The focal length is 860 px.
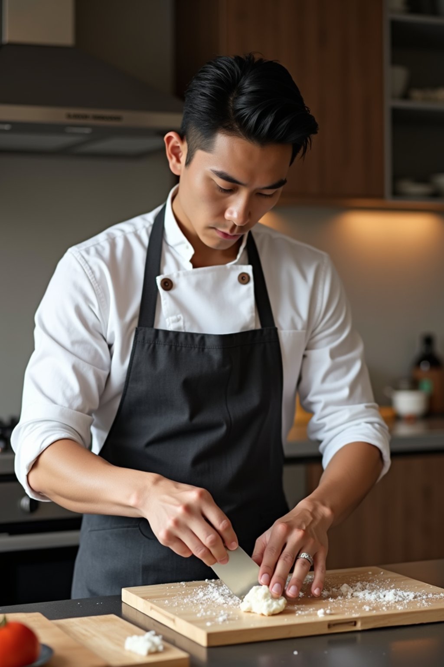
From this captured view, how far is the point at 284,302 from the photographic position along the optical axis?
5.30 ft

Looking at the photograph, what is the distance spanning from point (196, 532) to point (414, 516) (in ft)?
5.43

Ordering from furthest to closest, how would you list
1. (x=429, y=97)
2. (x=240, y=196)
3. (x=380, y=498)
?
(x=429, y=97) → (x=380, y=498) → (x=240, y=196)

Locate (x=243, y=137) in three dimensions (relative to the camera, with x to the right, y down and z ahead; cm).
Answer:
(3, -30, 133)

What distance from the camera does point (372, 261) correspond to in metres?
3.27

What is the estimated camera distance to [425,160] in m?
3.37

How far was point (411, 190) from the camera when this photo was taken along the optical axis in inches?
121

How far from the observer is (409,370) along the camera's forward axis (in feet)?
10.9

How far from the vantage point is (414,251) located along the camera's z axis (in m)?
3.34

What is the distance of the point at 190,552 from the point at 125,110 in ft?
5.08

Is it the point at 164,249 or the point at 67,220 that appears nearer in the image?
the point at 164,249

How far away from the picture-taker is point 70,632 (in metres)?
1.04

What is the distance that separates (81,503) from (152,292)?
0.40m

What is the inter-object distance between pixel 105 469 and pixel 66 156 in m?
1.74

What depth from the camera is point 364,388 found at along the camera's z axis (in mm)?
1633

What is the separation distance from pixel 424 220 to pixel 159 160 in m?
1.11

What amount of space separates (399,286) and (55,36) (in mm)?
1568

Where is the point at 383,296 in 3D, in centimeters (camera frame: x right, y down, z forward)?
(62, -14, 329)

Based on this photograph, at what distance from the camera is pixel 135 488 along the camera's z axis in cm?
124

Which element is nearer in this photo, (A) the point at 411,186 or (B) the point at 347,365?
(B) the point at 347,365

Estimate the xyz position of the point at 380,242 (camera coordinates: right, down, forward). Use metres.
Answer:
(0.60, -0.35, 3.28)

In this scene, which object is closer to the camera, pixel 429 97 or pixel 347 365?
pixel 347 365

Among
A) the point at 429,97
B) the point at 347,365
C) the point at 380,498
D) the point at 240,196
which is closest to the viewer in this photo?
the point at 240,196
